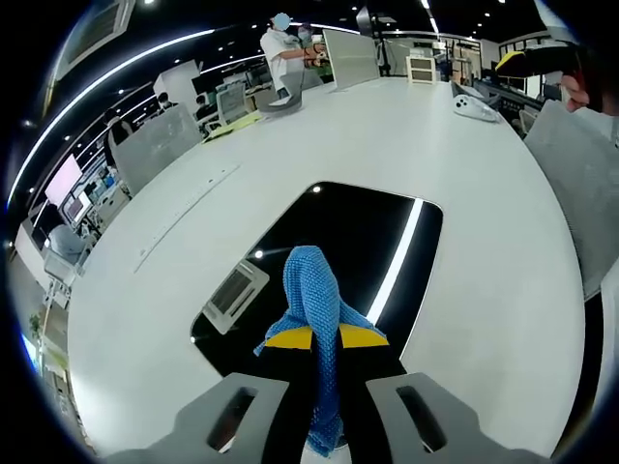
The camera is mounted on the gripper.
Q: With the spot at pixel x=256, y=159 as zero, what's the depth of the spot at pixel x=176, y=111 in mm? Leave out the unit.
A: 304
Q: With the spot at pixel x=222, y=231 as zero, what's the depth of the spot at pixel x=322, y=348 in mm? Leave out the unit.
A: -148
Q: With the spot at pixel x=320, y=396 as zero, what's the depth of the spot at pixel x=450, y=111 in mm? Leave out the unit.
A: 340
